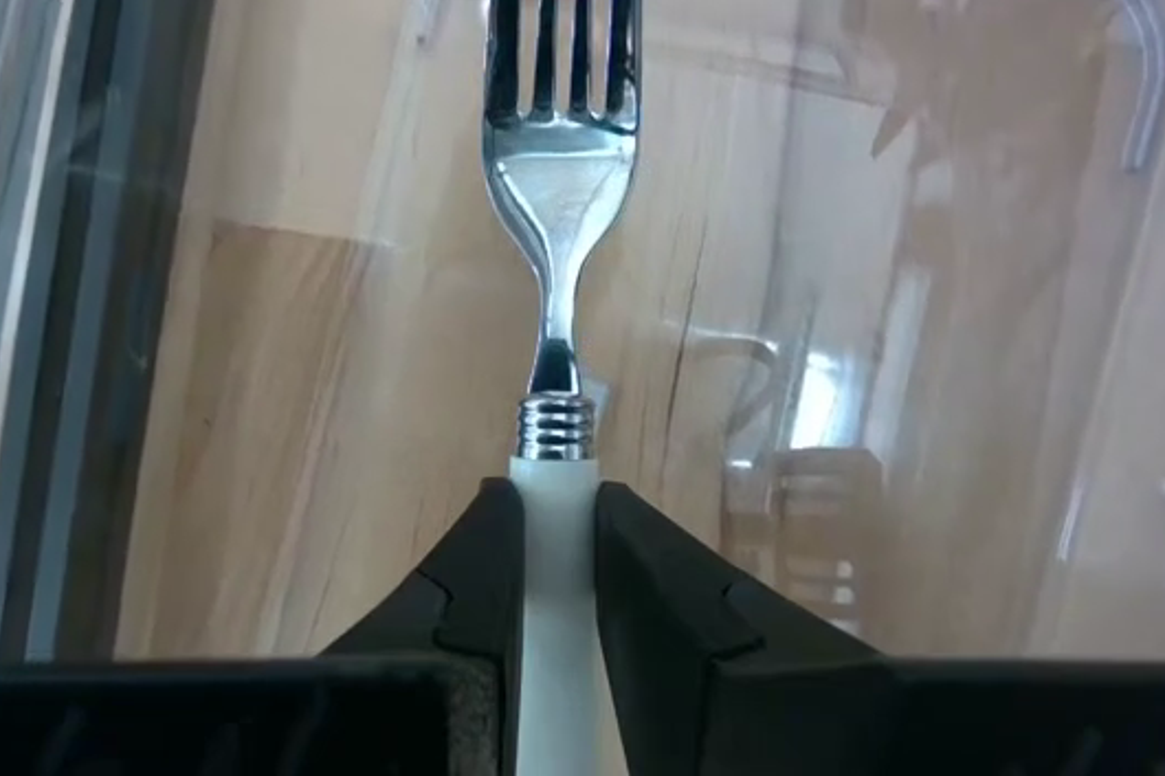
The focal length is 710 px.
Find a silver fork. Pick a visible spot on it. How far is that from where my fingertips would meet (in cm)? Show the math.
Where the fingertips would meet: at (558, 511), depth ≈ 11.0 cm
Silver fork: at (557, 150), depth ≈ 10.1 cm
Forward = object depth − fingertip depth = 10.1 − 11.0 = -0.9 cm
Right of the fingertips ≈ -0.1 cm
Down from the fingertips ≈ -5.3 cm
Straight-line distance = √(forward² + right² + down²) = √((-0.9)² + (-0.1)² + (-5.3)²) = 5.4 cm
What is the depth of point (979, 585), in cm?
13.0
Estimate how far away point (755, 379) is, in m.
0.137
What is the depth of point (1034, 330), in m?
0.130
